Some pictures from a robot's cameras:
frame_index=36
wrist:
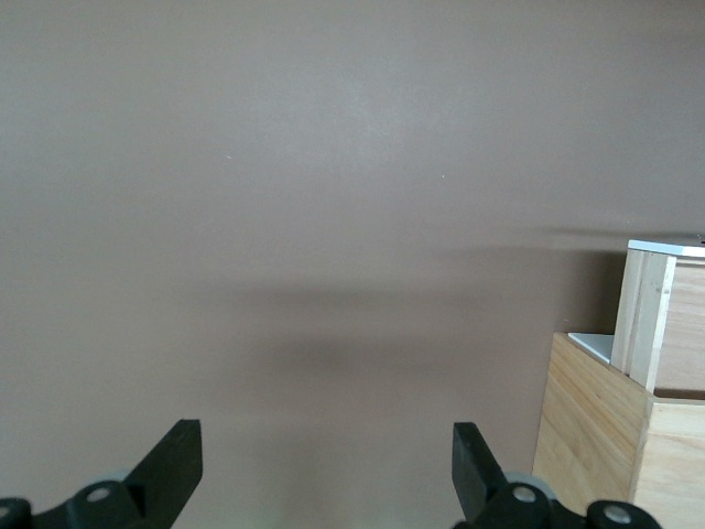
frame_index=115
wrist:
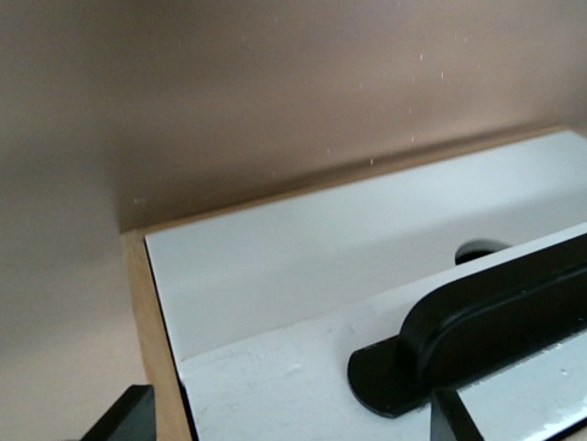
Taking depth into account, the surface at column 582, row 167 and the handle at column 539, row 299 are 18.0 cm apart.
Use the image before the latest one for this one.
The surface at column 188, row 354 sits 59.0 cm from the camera.
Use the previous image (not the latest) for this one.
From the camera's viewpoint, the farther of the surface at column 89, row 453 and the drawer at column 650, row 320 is the surface at column 89, row 453.
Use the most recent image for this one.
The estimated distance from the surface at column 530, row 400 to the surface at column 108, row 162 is 22.6 cm.
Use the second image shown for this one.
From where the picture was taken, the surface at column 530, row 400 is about 18.8 cm away.
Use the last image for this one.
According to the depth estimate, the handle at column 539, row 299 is 20.4 cm from the camera.
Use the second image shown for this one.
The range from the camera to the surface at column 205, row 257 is 26.4 cm.
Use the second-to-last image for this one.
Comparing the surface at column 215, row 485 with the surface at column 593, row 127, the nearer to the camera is the surface at column 593, row 127.
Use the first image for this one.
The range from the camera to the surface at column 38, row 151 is 53.7 cm.
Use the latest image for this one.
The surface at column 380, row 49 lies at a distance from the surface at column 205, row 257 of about 15.5 cm.
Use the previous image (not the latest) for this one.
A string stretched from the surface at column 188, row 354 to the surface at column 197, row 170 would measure 25.0 cm.
